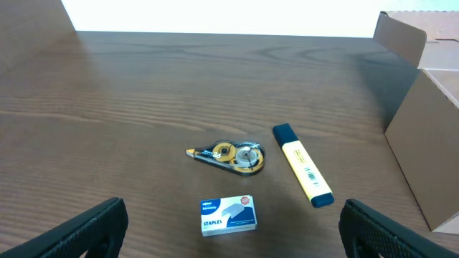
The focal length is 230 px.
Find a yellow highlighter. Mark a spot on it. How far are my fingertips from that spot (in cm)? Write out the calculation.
Where the fingertips would meet: pixel (229, 211), depth ≈ 9.5 cm
Yellow highlighter: pixel (318, 190), depth ≈ 23.9 cm
Forward = object depth - fingertip depth = 23.9 - 9.5 = 14.4 cm
Right of the fingertips ≈ 9.0 cm
Down from the fingertips ≈ 3.0 cm
Distance = √(forward² + right² + down²) = √(14.4² + 9.0² + 3.0²) = 17.2 cm
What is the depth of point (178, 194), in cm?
25.7
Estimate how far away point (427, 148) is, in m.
0.231
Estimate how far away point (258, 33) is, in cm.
57.2
